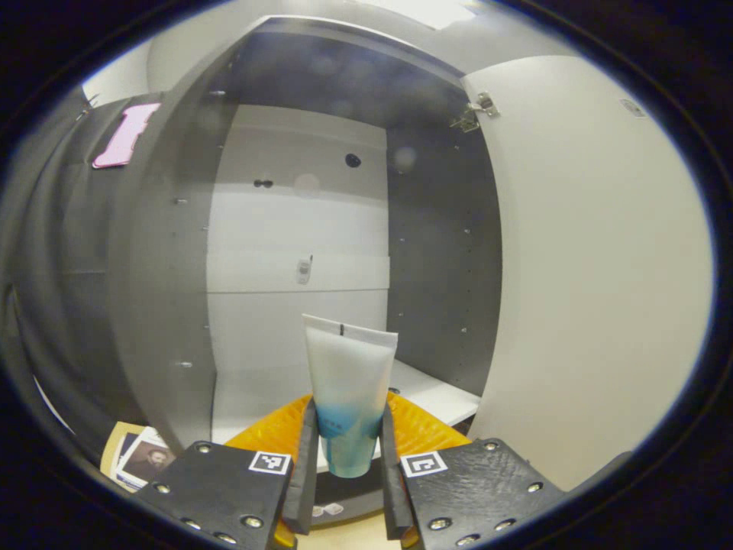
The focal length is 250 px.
Q1. The white-and-blue tube at (348, 382) — depth? (in cm) Roughly is fine.
A1. 10 centimeters.

Q2. Find the depth of the open cabinet at (296, 252). (in cm) Roughly is fine.
A2. That's 42 centimeters.

Q3. Give me the difference in range between the point at (364, 110) and the point at (495, 290), the first being farther. (in cm) Roughly is fine.
A3. 12 centimeters more distance.

Q4. Depth reading at the point at (242, 145)? (in cm) Roughly is fine.
A4. 36 centimeters from the camera.

Q5. How much further away from here is the point at (439, 305) than the point at (412, 429)? (in cm) Roughly is fine.
A5. That's about 30 centimeters.

Q6. Judging from the image, how far is the white-and-blue tube at (348, 382) from the open cabinet at (296, 252)? (in cm) Roughly is fine.
A6. Straight line: 35 centimeters.

Q7. Could you tell me how far apart the point at (495, 290) and the point at (439, 305) really are? (in cm) Roughly is fine.
A7. About 11 centimeters, straight-line.

Q8. the depth at the point at (537, 211)? (in cm) Roughly is fine.
A8. Estimated at 22 centimeters.

